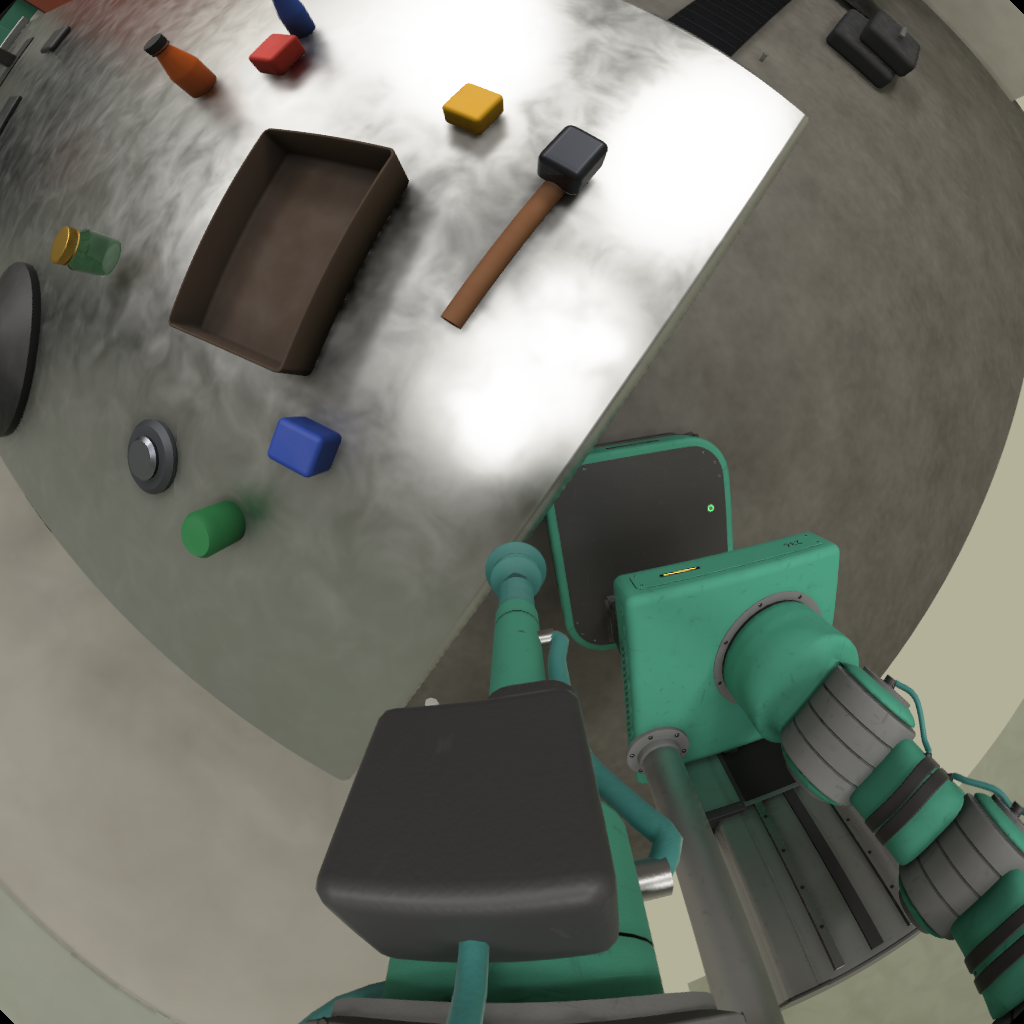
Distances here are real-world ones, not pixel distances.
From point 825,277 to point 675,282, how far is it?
54.90 inches

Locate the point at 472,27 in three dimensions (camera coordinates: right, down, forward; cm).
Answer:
(-4.6, -55.8, 26.5)

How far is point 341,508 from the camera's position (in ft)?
1.301

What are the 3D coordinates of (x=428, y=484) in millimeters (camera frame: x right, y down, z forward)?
(-77, -25, 391)

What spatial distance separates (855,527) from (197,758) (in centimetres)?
253.7

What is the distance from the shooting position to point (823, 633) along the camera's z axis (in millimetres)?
364

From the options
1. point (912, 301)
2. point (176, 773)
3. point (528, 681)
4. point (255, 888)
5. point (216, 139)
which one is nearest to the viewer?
point (528, 681)

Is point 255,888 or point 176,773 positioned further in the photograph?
point 176,773

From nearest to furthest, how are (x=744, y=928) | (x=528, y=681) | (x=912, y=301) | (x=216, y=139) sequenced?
(x=528, y=681) < (x=744, y=928) < (x=216, y=139) < (x=912, y=301)

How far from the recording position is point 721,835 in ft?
1.278

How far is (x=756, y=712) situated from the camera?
1.257 ft

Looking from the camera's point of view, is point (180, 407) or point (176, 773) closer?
point (180, 407)

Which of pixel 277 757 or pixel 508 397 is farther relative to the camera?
pixel 277 757

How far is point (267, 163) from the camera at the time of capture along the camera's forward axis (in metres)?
0.286

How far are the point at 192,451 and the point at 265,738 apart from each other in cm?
139.3

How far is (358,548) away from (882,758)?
0.541 meters

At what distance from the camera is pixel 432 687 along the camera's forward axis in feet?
4.821

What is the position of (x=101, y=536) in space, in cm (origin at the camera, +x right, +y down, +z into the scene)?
(-57.9, 3.5, 41.0)

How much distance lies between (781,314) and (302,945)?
8.079 ft

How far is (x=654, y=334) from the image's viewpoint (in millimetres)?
356

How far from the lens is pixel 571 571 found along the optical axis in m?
1.081

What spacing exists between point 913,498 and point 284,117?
7.406 feet

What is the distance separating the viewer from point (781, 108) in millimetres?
278
